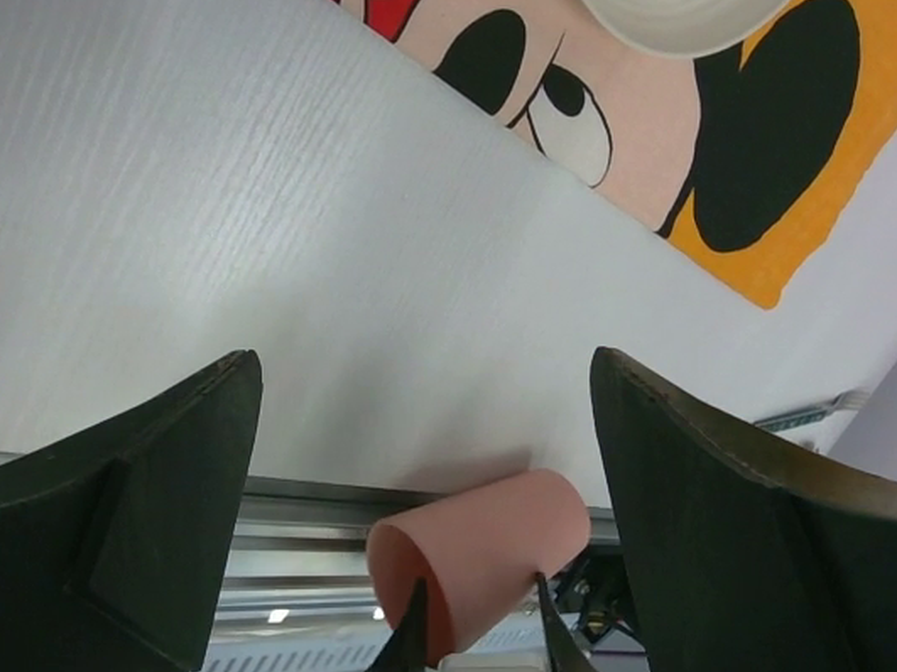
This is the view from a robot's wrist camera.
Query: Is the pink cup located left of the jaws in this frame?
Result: No
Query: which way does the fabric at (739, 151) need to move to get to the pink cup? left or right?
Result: Left
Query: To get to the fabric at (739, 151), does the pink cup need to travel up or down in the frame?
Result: Up
